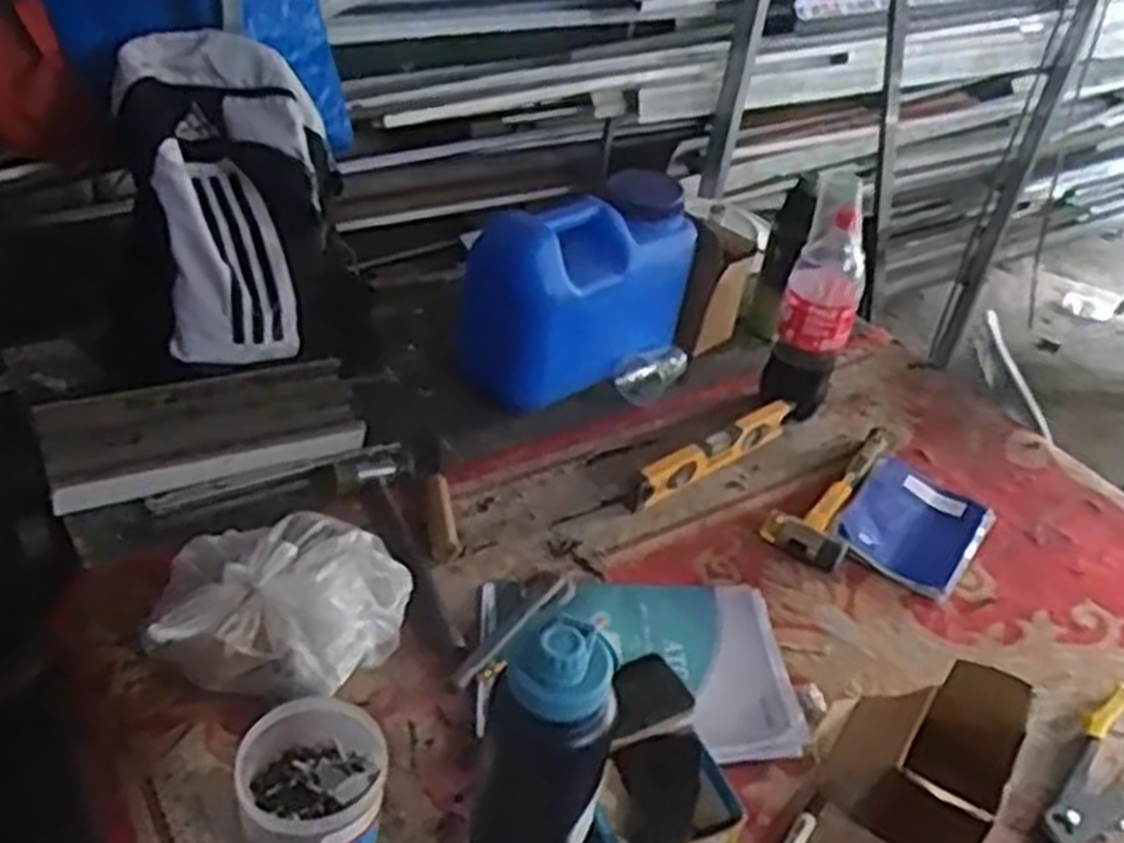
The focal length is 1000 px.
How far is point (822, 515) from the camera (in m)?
1.26
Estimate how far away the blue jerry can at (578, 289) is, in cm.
137.8
